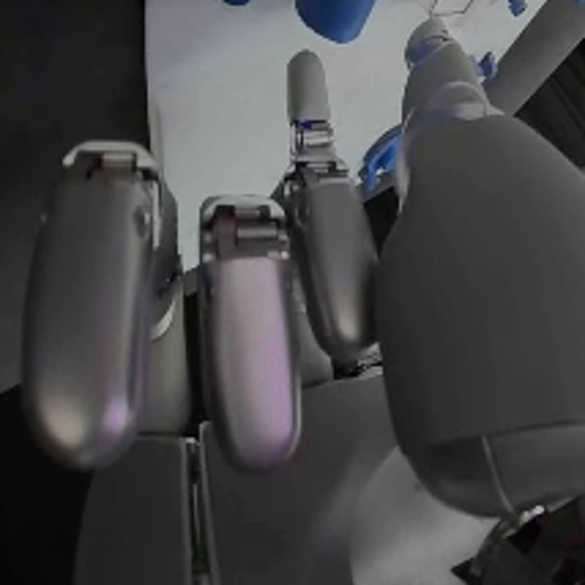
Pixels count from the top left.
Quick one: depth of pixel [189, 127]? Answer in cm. About 18.8 cm from the camera.
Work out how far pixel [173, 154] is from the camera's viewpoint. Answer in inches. Close to 7.8 in.
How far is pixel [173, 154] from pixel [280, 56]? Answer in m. I get 0.075 m.
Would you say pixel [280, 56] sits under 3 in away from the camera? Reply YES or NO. NO.
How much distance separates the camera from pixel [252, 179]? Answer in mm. About 271 mm from the camera.
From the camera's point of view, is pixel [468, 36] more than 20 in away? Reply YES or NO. NO.
